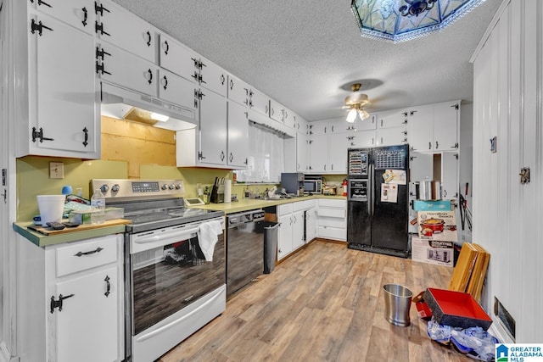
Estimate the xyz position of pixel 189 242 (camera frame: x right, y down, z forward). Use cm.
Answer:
(-65, 49, 181)

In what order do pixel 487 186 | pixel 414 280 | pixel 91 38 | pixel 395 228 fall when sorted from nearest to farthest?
pixel 91 38
pixel 487 186
pixel 414 280
pixel 395 228

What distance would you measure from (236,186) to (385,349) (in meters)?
2.56

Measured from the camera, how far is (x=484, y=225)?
2.10 metres

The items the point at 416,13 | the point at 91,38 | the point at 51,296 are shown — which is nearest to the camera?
the point at 51,296

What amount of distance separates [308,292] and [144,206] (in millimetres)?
1916

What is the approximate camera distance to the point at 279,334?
5.97 feet

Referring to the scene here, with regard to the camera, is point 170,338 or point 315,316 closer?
point 170,338

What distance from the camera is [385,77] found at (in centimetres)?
292

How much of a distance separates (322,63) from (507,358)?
2.82 metres

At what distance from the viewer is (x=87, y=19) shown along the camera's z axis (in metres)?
1.59

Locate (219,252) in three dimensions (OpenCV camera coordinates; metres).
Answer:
(-0.48, 0.66, 2.10)

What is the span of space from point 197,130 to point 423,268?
3538 millimetres

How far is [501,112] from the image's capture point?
175cm

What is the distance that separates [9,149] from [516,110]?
3.36 meters

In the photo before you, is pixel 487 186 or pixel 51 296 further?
pixel 487 186

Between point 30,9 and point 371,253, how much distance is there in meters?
4.61

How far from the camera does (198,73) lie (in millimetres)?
2426

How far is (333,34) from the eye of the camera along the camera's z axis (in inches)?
81.4

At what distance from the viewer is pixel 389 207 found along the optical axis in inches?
149

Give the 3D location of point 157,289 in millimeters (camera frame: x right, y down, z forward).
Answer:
(-791, 752, 1577)

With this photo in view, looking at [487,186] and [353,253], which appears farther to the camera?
[353,253]

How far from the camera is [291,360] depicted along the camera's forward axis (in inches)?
61.3
